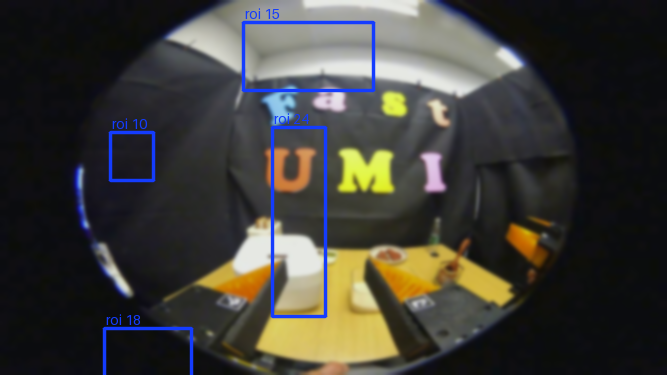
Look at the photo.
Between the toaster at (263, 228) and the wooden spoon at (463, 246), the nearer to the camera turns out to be the wooden spoon.
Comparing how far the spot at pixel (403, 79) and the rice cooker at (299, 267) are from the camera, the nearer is the rice cooker at (299, 267).
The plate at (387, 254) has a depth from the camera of 761 mm.
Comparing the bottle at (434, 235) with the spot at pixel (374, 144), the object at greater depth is the spot at pixel (374, 144).
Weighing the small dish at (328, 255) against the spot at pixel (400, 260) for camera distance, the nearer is the spot at pixel (400, 260).
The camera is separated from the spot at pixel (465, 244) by 430 mm.
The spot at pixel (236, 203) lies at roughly 969 mm from the camera.
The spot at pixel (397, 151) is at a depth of 1013 mm.
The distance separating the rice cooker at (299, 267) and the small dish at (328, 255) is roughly 457 mm.
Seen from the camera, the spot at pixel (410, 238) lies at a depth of 984 mm.
